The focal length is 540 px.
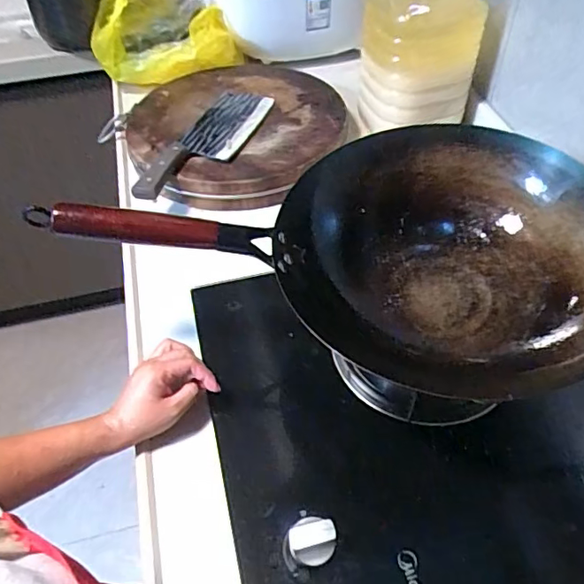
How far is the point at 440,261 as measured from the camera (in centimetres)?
60.5

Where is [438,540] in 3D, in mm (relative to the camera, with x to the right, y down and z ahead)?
(129, 218, 471)

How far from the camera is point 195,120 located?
2.788 ft

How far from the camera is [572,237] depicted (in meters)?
0.545

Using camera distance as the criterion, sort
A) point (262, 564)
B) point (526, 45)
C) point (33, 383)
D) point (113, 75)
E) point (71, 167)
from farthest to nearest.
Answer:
point (33, 383) → point (71, 167) → point (113, 75) → point (526, 45) → point (262, 564)

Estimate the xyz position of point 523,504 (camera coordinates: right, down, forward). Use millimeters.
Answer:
(212, 195, 492)

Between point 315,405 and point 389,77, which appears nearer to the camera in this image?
point 315,405

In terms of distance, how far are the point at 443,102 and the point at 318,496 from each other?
0.630 m

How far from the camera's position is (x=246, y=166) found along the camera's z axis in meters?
0.772

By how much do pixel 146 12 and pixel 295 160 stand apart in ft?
1.587

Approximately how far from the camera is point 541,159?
0.567 metres

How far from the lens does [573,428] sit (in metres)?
0.527

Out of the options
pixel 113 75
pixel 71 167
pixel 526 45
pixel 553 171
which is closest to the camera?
pixel 553 171

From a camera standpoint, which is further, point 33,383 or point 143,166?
point 33,383

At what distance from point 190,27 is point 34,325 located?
1.265 m

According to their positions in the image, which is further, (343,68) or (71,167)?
(71,167)

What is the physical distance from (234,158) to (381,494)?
1.664ft

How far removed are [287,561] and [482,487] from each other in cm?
19.3

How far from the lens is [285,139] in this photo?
82.7 cm

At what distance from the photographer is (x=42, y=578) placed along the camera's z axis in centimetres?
24.5

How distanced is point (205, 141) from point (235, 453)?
1.574 ft

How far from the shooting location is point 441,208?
61.9cm

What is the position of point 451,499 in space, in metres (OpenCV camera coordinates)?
(0.147, 0.191, 0.494)
